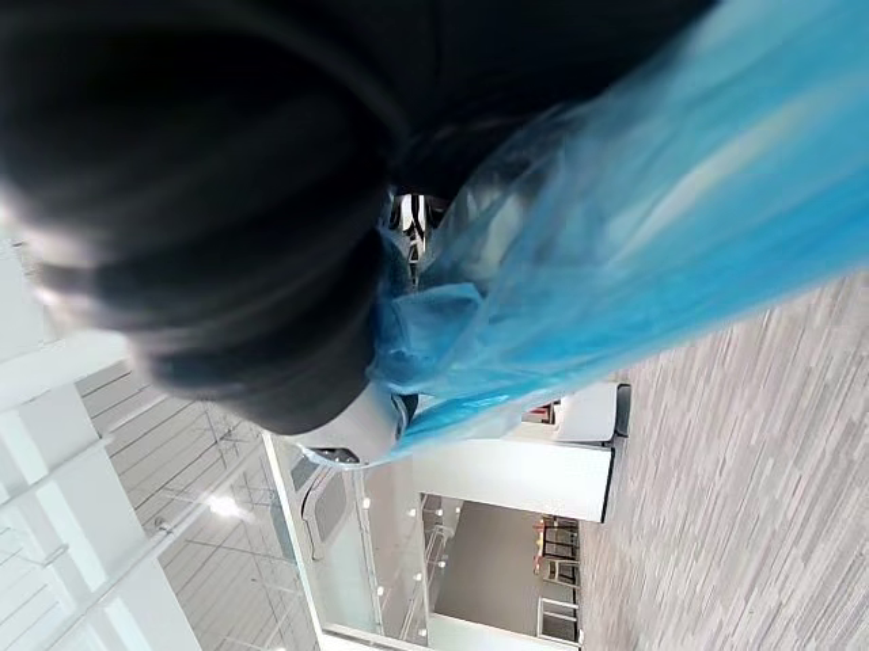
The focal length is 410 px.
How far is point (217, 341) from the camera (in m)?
0.071
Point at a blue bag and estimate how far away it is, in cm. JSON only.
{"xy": [653, 210], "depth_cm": 7.6}
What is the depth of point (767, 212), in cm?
7.0
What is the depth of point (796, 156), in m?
0.065
